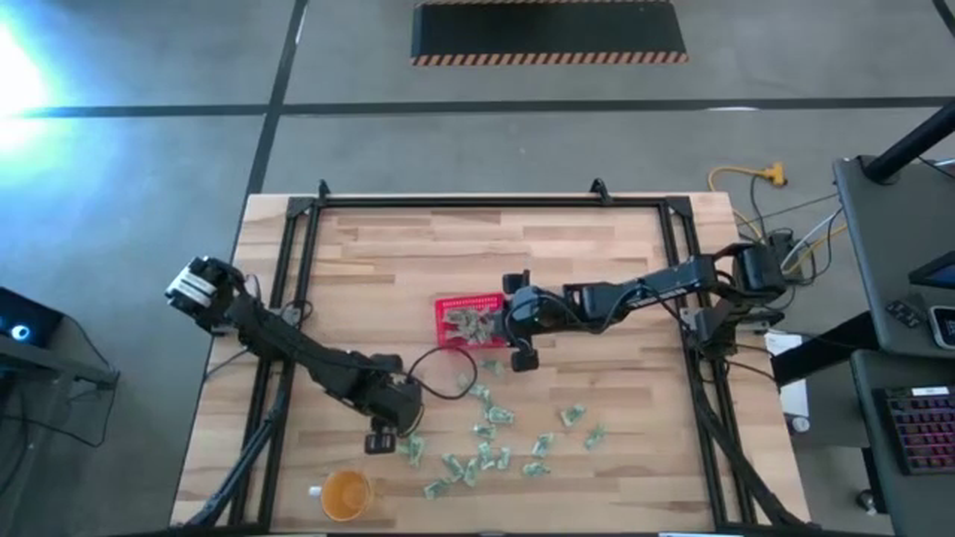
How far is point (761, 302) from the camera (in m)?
0.688
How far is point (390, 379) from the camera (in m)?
0.928
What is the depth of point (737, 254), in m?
0.709
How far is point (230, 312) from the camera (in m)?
0.655
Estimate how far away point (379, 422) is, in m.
0.880
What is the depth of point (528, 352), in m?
0.909
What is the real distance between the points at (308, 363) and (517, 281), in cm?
40.8
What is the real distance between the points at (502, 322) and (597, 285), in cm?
18.1
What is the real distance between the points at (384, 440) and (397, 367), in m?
0.139
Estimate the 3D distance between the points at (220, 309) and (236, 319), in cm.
10.3
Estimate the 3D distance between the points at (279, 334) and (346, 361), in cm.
11.0
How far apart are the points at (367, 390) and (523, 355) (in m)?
0.294
